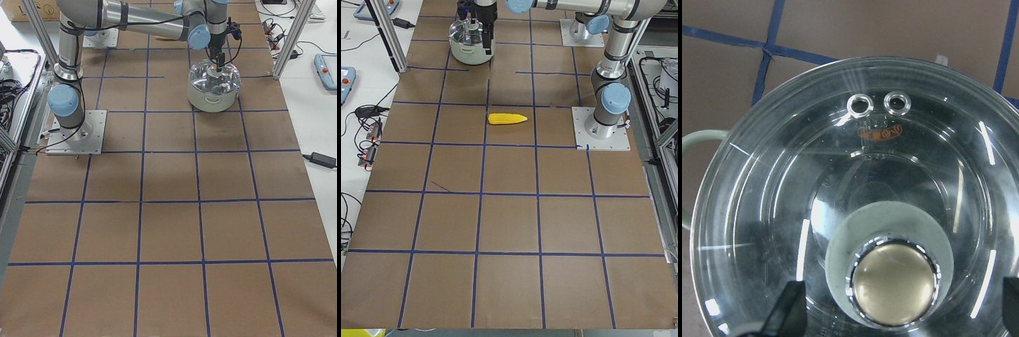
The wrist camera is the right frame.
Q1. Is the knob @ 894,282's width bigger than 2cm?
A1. Yes

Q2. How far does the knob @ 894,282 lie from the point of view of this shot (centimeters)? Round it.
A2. About 14cm

